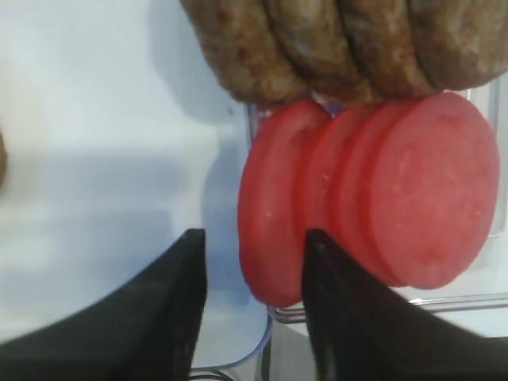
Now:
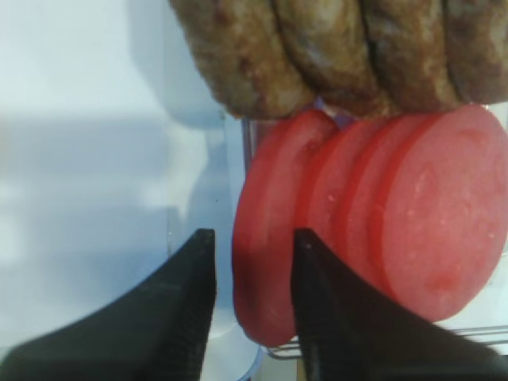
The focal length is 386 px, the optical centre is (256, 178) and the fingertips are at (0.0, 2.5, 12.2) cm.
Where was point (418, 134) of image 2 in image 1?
[400, 118]
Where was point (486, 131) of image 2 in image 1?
[465, 117]
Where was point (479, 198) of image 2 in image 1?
[462, 177]
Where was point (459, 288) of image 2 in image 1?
[449, 260]
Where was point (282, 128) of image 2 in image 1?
[278, 113]
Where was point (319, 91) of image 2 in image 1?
[309, 81]
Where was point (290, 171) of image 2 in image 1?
[288, 151]
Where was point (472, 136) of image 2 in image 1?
[452, 121]
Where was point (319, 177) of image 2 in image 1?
[313, 157]
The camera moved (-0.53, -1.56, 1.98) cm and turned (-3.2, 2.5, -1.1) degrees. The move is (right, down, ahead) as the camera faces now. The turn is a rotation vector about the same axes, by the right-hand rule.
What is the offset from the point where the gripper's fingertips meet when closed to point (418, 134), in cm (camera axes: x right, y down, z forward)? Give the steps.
Match in image 1: (400, 118)
Lens distortion: small
Corrected for the turn = (400, 118) rotated by (3.2, -2.5, 1.1) degrees = (384, 99)
Disparity in y = 99 - 134 = -35 px
Pixels from centre = 99 - 178 = -79 px
Depth = (focal length · move down - pixels from centre · move ahead) / disparity = (386 · (-1.56) - (-79) · 1.98) / (-35) = (-602.16 - (-156.42)) / (-35) = -445.74 / (-35) = 12.7 cm
Right of the camera = (x - centre x) · depth / focal length = (418 - 256) · 12.7 / 386 = 5.3 cm
Down from the camera = (y - centre y) · depth / focal length = (134 - 178) · 12.7 / 386 = -1.4 cm
From the fingertips = (right, down, depth) - fingertips = (5.3, -1.4, 12.7) - (0.0, 2.5, 12.2) = (5.3, -3.9, 0.5) cm
Would the fingertips close on that exact spot? no
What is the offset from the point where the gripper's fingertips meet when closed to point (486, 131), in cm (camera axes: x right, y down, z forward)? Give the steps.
Match in image 1: (465, 117)
Lens distortion: small
Corrected for the turn = (465, 117) rotated by (3.2, -2.5, 1.1) degrees = (447, 100)
Disparity in x = 447 - 486 = -39 px
Pixels from centre = 447 - 256 = 191 px
Depth = (focal length · move right - pixels from centre · move ahead) / disparity = (386 · (-0.53) - 191 · 1.98) / (-39) = (-204.58 - 378.18) / (-39) = -582.76 / (-39) = 14.9 cm
Right of the camera = (x - centre x) · depth / focal length = (486 - 256) · 14.9 / 386 = 8.9 cm
Down from the camera = (y - centre y) · depth / focal length = (131 - 178) · 14.9 / 386 = -1.8 cm
From the fingertips = (right, down, depth) - fingertips = (8.9, -1.8, 14.9) - (0.0, 2.5, 12.2) = (8.9, -4.3, 2.7) cm
Would the fingertips close on that exact spot? no
